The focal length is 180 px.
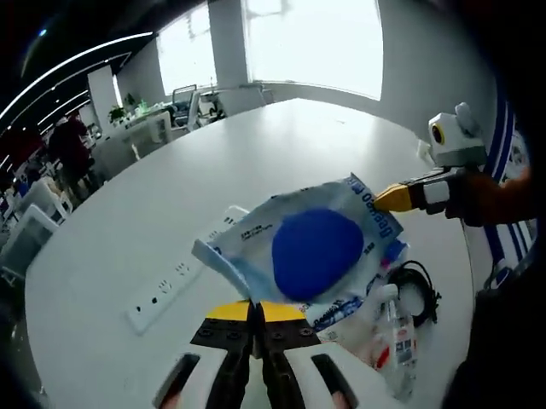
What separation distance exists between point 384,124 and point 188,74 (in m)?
3.287

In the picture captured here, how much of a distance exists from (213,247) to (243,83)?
266.4 cm

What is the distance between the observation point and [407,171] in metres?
0.435

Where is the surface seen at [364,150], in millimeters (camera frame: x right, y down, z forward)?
(346, -227, 524)

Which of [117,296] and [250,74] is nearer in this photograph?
[117,296]

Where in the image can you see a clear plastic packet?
[311, 247]

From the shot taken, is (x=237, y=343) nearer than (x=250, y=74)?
Yes

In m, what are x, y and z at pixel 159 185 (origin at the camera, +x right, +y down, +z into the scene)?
(-0.311, -0.092, 0.471)

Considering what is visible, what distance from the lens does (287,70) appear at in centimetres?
166.1

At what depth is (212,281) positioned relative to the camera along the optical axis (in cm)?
26.2

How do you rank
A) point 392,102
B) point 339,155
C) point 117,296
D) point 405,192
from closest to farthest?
point 405,192 < point 117,296 < point 339,155 < point 392,102

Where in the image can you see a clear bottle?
[394,336]

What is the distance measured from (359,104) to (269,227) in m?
1.994

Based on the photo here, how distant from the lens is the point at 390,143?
0.576 m

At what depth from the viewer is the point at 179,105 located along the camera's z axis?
2.209 metres

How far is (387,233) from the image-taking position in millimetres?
178

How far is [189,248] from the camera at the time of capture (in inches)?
12.10

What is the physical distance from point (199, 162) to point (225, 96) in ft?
3.382

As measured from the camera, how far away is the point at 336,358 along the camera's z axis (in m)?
0.047
